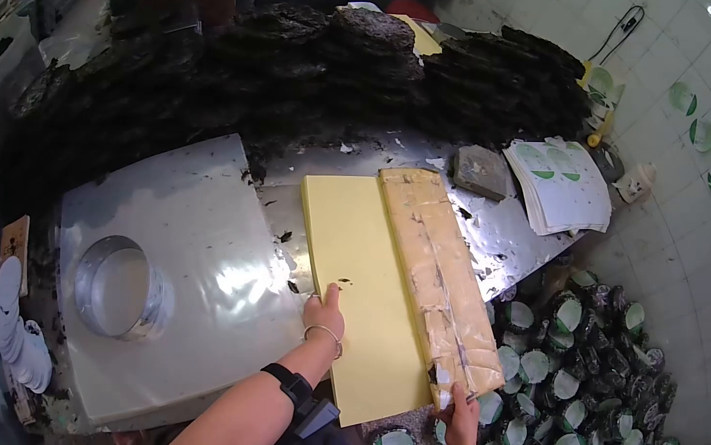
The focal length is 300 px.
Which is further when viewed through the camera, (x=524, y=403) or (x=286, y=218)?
(x=524, y=403)

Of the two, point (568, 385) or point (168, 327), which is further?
point (568, 385)

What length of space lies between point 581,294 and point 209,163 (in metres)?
1.803

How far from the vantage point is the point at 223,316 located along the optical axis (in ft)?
1.503

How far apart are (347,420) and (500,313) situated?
1101mm

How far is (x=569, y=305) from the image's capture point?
1.126 metres

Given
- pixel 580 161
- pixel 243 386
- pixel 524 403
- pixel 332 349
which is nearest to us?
pixel 243 386

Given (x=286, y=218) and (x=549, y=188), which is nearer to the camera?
(x=286, y=218)

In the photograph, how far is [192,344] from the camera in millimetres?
433

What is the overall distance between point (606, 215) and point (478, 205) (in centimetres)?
70.3

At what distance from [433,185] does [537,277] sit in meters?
1.097

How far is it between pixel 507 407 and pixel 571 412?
38.4 cm

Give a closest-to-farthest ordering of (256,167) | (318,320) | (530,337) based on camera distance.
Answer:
1. (318,320)
2. (256,167)
3. (530,337)

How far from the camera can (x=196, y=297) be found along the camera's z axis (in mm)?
459

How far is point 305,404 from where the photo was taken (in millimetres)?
328

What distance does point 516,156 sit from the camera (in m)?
0.836

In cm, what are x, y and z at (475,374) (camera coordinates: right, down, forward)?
(22.4, 29.0, 48.4)

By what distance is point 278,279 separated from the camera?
1.711 ft

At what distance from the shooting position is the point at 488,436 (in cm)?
106.5

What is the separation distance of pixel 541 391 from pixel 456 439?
117.4 centimetres

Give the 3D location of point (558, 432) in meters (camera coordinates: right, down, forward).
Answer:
(0.989, 1.062, 0.954)

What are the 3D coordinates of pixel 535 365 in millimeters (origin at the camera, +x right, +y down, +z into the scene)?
(857, 696, 1140)

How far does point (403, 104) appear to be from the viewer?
0.693 m
